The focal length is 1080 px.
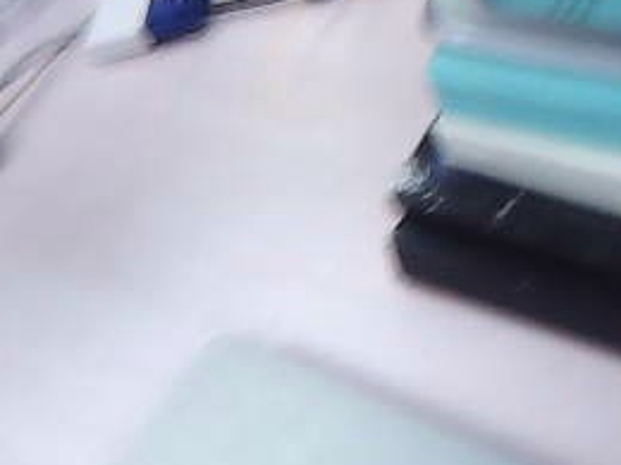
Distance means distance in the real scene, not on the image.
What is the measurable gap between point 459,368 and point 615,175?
106mm

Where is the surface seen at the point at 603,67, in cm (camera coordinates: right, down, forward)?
(10.5, -5.9, 39.0)

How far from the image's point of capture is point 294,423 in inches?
17.42

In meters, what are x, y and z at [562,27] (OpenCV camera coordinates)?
(0.095, -0.077, 0.410)

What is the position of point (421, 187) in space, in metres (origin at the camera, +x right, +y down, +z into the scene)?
(0.047, -0.019, 0.464)

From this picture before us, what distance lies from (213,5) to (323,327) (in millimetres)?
264

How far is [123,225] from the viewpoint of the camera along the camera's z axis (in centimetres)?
59.4

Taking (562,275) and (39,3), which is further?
(39,3)

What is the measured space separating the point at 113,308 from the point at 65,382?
44 millimetres

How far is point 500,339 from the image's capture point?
45.4 centimetres

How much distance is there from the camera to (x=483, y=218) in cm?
44.1

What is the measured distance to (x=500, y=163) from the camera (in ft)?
1.448

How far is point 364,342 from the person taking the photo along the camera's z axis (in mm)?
481

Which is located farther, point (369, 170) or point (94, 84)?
point (94, 84)

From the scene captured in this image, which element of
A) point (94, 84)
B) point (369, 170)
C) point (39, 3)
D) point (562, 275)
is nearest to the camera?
point (562, 275)

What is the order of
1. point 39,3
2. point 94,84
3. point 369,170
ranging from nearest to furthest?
point 369,170 < point 94,84 < point 39,3

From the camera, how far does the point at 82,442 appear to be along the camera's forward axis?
0.505 metres

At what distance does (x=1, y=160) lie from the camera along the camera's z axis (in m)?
0.670

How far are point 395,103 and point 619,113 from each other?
0.203m

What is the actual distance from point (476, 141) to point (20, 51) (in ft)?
1.292

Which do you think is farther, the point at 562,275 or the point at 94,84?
the point at 94,84

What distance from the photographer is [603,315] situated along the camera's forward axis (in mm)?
418

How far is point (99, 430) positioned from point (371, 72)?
0.783 feet
